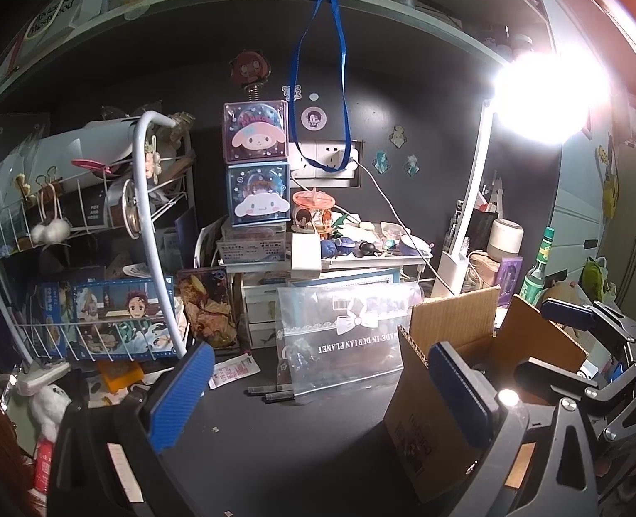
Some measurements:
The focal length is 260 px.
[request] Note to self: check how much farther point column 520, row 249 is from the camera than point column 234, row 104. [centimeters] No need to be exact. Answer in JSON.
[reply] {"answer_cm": 22}
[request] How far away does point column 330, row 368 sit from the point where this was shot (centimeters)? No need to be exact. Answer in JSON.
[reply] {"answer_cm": 33}
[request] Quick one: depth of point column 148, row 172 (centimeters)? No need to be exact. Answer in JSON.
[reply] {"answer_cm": 21}
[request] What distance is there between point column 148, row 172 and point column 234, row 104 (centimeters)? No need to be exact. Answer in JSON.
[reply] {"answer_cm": 15}
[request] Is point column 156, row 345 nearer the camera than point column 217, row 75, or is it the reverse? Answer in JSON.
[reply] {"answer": "point column 156, row 345"}
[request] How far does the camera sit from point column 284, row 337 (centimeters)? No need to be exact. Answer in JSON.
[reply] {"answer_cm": 32}
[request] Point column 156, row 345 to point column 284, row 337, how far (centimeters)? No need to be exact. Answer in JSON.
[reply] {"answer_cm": 18}
